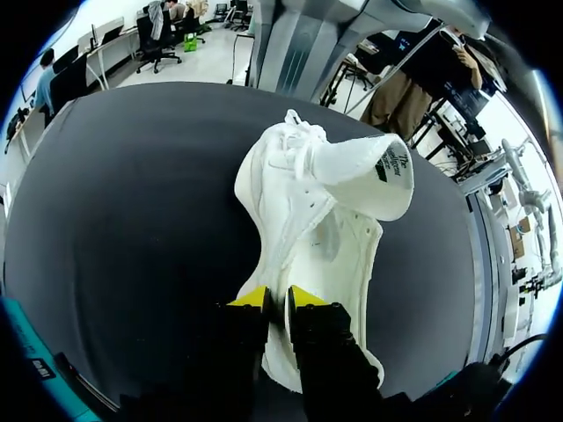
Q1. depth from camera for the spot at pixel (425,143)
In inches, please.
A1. 86.5 in

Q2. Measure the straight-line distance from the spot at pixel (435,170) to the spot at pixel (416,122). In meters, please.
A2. 0.914 m

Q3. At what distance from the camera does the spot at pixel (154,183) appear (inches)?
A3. 8.4 in

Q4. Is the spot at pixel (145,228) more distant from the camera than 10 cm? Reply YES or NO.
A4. YES

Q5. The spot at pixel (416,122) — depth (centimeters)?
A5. 97.4 cm

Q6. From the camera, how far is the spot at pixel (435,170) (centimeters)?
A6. 43.9 cm

